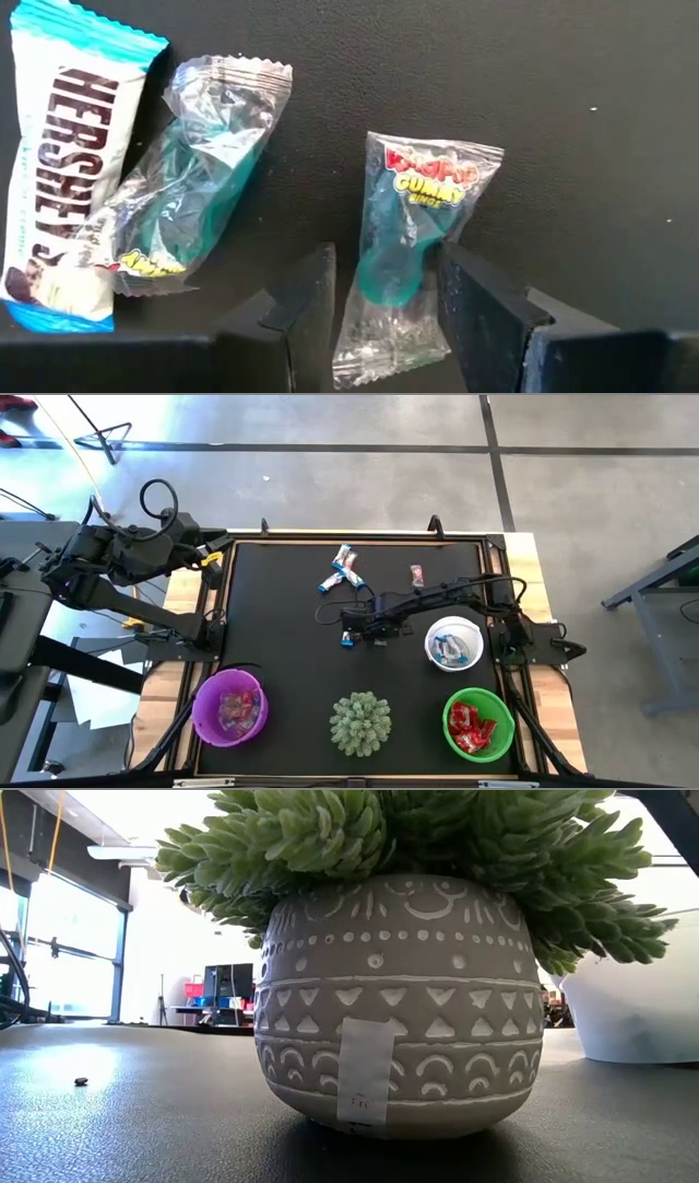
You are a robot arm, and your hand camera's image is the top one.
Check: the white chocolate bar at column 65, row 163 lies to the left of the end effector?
yep

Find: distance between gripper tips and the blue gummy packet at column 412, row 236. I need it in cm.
around 1.5 centimeters

